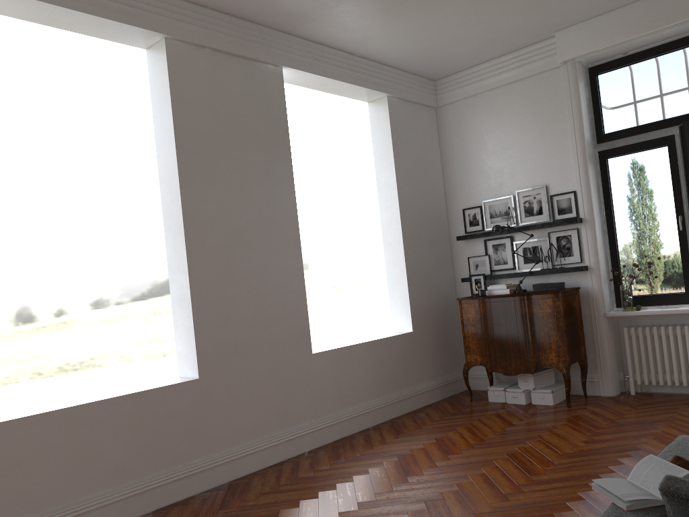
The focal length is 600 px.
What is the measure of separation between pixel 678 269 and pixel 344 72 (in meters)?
4.06

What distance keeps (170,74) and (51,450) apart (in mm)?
2971

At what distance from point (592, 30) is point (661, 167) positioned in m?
1.60

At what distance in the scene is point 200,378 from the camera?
189 inches

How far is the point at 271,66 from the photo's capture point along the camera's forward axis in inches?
224

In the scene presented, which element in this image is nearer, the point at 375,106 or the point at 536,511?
the point at 536,511

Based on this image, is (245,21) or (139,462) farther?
(245,21)

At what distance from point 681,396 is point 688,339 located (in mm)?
598

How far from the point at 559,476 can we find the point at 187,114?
157 inches

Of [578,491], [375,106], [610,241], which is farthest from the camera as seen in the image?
[375,106]

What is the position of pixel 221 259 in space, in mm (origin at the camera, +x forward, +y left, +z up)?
(5049, 1039, 102)

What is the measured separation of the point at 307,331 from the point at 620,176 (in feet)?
12.5

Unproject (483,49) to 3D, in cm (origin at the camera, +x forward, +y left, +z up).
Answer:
(679, -158, 253)

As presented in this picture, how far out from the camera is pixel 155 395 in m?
4.49

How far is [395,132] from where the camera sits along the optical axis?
7.05 meters

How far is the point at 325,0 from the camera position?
523 centimetres

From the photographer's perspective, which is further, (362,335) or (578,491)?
(362,335)

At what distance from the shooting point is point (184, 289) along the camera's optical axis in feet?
15.9

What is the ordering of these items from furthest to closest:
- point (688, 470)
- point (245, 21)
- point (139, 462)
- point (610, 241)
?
point (610, 241), point (245, 21), point (139, 462), point (688, 470)

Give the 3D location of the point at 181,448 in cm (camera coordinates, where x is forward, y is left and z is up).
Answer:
(460, 126, -137)

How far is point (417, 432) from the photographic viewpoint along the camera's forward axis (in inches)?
228

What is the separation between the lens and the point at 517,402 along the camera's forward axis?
654cm

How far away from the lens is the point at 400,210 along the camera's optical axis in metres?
6.98
